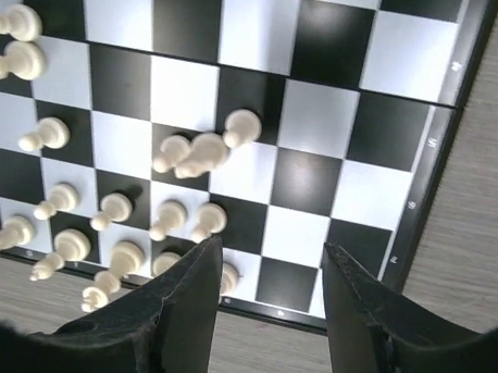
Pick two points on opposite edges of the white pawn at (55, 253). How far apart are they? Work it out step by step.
Real size ≈ 3.1 cm
Opposite edges: (33, 266), (86, 237)
Apparent size = √((86 - 33)² + (266 - 237)²) = 60 px
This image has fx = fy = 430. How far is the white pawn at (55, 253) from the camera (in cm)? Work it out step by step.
Distance from the camera = focal length × real size / apparent size = 430 × 3.1 / 60 = 22.2 cm
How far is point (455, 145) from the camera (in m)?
0.20
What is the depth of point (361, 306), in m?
0.09
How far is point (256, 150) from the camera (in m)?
0.20
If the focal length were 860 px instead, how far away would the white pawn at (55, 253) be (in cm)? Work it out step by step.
Distance from the camera = focal length × real size / apparent size = 860 × 3.1 / 60 = 44.4 cm
